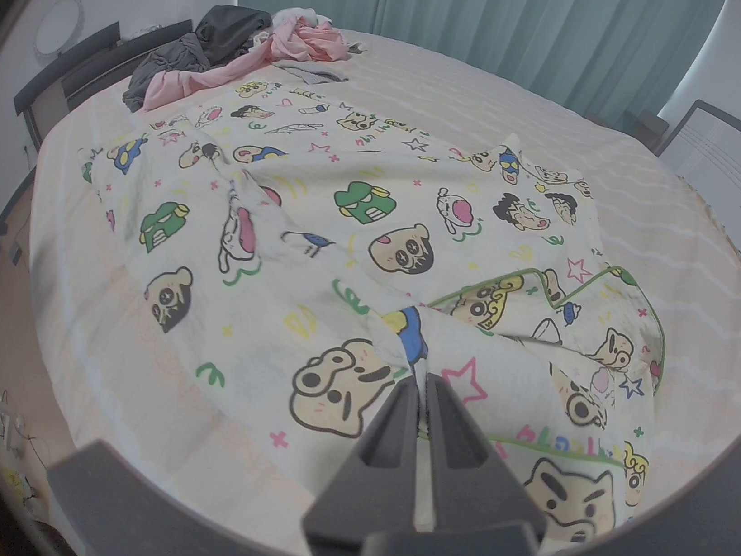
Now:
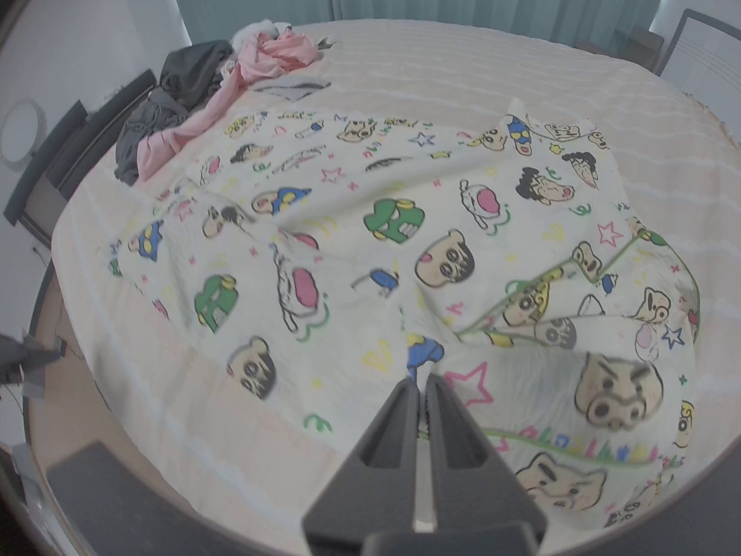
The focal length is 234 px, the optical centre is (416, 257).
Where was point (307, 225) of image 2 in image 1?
[277, 181]
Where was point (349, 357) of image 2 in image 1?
[269, 313]
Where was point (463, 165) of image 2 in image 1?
[447, 174]
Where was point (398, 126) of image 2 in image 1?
[396, 128]
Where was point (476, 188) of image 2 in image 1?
[454, 198]
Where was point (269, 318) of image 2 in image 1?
[204, 252]
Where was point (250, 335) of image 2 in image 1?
[180, 264]
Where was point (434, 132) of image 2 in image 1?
[429, 142]
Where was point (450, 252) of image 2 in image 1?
[410, 243]
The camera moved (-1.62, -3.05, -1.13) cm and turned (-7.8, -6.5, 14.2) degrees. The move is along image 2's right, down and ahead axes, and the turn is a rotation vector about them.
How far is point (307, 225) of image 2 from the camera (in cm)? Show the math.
Same point in image 1: (277, 181)
Lens distortion: too large to triangulate
Depth by eye: about 18.2 cm
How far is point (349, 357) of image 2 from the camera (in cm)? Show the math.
Same point in image 1: (269, 313)
Lens distortion: too large to triangulate
Depth by eye: about 13.4 cm
